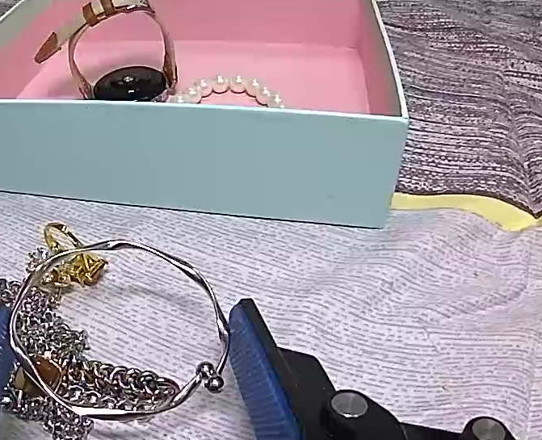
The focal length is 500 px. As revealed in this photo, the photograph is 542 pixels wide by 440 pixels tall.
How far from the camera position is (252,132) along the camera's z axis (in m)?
0.16

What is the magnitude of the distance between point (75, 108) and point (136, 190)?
1.60 inches

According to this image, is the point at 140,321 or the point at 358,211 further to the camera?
the point at 358,211

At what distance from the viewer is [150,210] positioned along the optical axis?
19.0 centimetres

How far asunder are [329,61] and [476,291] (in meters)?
0.16

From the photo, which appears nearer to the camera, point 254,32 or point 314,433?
point 314,433

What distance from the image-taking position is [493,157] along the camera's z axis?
0.21 m

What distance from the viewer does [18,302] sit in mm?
152

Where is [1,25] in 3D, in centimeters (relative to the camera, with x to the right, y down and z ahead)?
(-13.9, -10.5, 22.0)

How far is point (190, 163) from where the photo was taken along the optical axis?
0.566 ft

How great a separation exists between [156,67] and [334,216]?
0.15 metres

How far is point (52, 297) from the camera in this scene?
0.16m

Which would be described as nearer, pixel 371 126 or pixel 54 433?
pixel 54 433

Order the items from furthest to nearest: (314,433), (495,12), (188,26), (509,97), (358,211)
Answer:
1. (495,12)
2. (188,26)
3. (509,97)
4. (358,211)
5. (314,433)

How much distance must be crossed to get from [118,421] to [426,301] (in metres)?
0.10

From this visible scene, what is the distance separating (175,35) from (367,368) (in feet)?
0.76

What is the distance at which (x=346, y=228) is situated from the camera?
0.19 meters

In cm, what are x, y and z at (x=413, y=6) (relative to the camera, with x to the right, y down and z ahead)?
(10.8, -14.2, 31.5)

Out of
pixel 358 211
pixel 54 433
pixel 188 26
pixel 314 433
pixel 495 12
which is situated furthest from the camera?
pixel 495 12

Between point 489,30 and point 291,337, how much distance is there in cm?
28.1

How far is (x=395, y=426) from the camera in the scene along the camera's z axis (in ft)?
0.26

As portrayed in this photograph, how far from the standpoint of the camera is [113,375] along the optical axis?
0.14m

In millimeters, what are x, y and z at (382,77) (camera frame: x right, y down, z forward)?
(50, -59, 203)
